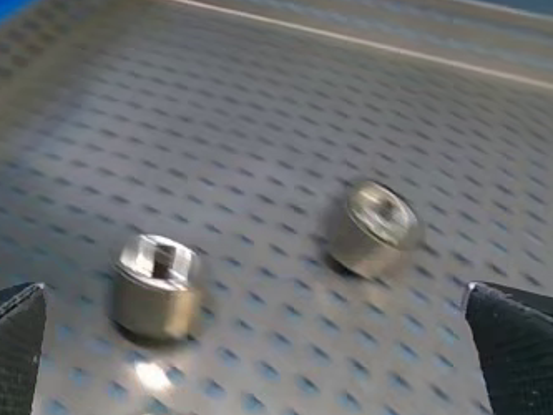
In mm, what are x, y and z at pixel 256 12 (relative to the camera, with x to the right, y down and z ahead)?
(-14, -129, 442)

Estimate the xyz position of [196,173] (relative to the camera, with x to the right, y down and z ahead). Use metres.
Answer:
(-0.038, -0.016, 0.309)

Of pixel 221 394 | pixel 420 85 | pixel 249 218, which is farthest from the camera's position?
pixel 420 85

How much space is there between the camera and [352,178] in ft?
1.057

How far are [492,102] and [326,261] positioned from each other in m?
0.176

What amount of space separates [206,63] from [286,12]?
0.272 ft

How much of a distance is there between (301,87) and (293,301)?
0.526 feet

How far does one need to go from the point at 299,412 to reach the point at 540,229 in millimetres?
154

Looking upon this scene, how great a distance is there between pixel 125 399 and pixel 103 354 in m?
0.020

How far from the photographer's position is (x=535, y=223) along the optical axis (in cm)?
31.6

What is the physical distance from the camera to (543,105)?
40.2 centimetres

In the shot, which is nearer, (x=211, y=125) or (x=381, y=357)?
(x=381, y=357)

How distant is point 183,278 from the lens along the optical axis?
23.1cm

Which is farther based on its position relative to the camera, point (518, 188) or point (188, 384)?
point (518, 188)

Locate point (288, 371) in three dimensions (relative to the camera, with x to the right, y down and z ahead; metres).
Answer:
(0.004, 0.058, 0.234)

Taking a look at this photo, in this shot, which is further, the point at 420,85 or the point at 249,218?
the point at 420,85

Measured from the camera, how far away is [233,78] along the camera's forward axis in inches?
14.89

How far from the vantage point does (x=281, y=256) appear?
276mm

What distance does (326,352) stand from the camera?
0.243 metres

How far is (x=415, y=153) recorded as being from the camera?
0.345 meters

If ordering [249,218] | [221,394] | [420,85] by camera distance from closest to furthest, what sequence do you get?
[221,394], [249,218], [420,85]

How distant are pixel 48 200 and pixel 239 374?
0.390 feet

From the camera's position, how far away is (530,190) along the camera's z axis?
1.104 feet
